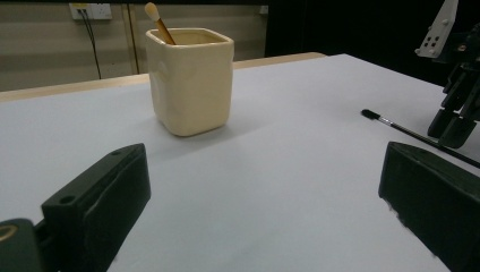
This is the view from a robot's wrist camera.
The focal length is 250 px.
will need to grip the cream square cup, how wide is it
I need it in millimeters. around 95 mm
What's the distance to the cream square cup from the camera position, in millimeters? around 258 mm
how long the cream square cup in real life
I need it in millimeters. around 136 mm
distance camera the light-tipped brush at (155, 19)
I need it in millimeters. around 224 mm
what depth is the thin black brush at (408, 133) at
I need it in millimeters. around 353 mm
